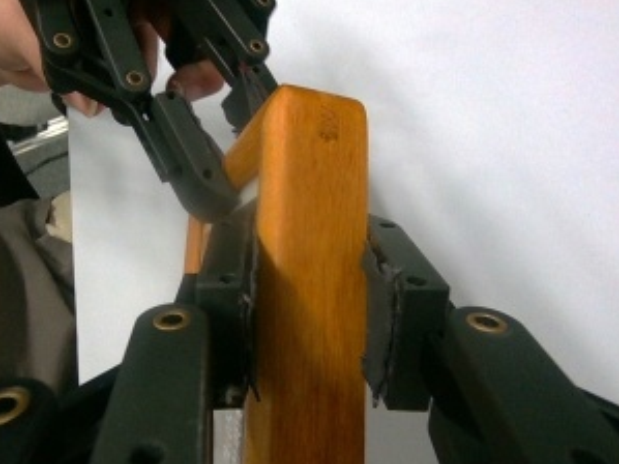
Depth reading at pixel (247, 274)? Answer: 8.0 centimeters.
Please determine how far apart the rail located at (313, 158) and pixel (247, 274) are. Answer: 2.8 centimeters.
Which is the far one, the rail located at (313, 158) or pixel (613, 241)? Answer: Pixel (613, 241).
Please report how much more distance separates the camera from pixel (584, 3) than from pixel (121, 255). Answer: 5.6 centimeters.
Please tell me the depth of pixel (282, 458) as seen from the camera. Answer: 8.1 centimeters.
